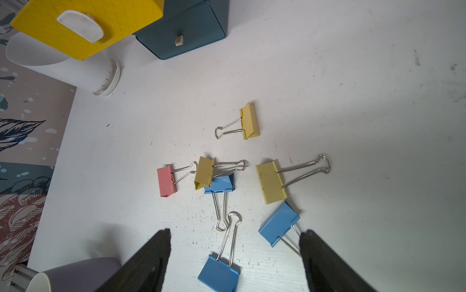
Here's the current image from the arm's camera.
**Question:** Is the gripper more to the left than the blue clip near (274,228) is?
[1] Yes
[2] No
**Answer:** [1] Yes

**Question:** Distance of the yellow clip near (203,178) from the gripper fingertips?
[1] 163 mm
[2] 256 mm
**Answer:** [1] 163 mm

**Question:** What is the remaining forward travel for the fingers to reach the blue clip near (274,228)?
[1] 167 mm
[2] 41 mm
[3] 82 mm
[4] 20 mm
**Answer:** [3] 82 mm

